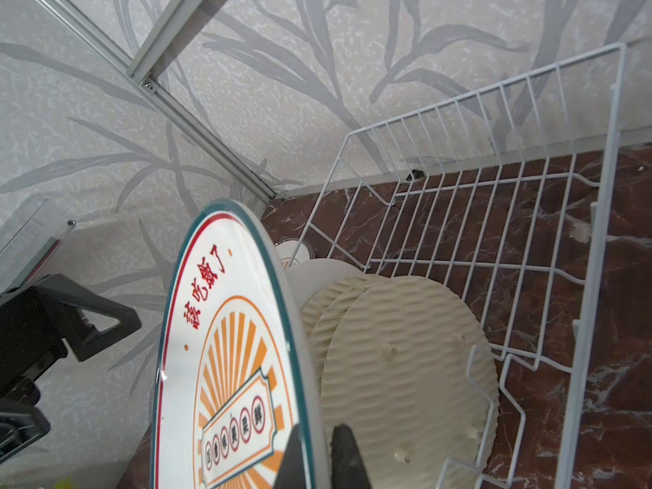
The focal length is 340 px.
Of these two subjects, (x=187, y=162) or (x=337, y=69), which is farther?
(x=187, y=162)

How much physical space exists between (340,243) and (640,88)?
0.41 metres

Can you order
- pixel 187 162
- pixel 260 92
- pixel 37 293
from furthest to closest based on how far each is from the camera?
1. pixel 187 162
2. pixel 260 92
3. pixel 37 293

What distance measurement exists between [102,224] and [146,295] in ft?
0.56

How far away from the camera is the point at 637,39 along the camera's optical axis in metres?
0.33

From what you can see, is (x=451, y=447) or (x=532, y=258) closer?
(x=451, y=447)

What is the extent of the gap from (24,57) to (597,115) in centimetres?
92.0

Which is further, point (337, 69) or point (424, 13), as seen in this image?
point (337, 69)

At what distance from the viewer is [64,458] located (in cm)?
67.1

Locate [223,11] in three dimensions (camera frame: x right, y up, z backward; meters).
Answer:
(-0.155, 0.327, -0.508)

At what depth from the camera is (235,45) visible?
0.55 meters

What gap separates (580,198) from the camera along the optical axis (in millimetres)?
373

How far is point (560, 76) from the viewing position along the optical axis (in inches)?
15.13

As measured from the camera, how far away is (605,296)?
313 mm

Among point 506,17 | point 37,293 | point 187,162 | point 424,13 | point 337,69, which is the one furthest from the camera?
point 187,162

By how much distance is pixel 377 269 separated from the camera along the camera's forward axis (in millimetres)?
507

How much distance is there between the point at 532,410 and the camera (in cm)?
30.4

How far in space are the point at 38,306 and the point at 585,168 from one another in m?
0.54

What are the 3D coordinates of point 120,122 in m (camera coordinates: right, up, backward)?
(-0.443, 0.245, -0.721)

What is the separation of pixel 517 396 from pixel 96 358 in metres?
0.77

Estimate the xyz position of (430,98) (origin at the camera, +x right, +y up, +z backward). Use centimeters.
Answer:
(14.6, 19.1, -48.2)

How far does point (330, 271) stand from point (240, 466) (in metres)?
0.22

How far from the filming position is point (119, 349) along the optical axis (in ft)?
2.39
